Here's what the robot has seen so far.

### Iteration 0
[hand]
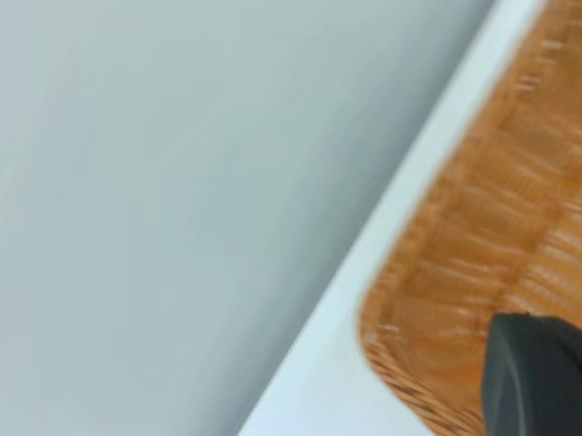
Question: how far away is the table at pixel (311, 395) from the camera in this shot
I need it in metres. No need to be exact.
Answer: 0.67

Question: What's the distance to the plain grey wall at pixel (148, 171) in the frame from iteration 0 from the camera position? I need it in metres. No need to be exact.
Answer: 0.59


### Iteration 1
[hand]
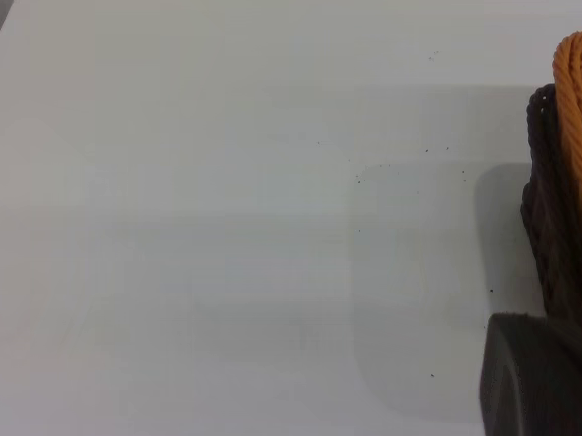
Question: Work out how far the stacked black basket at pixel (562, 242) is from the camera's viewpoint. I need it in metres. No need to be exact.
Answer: 0.36

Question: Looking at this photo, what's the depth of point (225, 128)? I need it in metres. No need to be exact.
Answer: 0.53

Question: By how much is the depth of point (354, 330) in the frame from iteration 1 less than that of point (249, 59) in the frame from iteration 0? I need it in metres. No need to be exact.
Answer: 0.18

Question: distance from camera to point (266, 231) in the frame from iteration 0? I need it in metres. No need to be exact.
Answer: 0.70

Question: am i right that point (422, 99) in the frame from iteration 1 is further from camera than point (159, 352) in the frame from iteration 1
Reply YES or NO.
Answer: YES

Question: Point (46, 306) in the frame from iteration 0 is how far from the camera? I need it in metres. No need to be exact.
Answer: 0.58

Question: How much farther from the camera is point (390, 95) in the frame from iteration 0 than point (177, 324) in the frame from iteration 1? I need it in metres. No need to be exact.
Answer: 0.29

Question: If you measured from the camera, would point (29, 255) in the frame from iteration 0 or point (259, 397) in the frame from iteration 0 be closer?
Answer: point (29, 255) in the frame from iteration 0

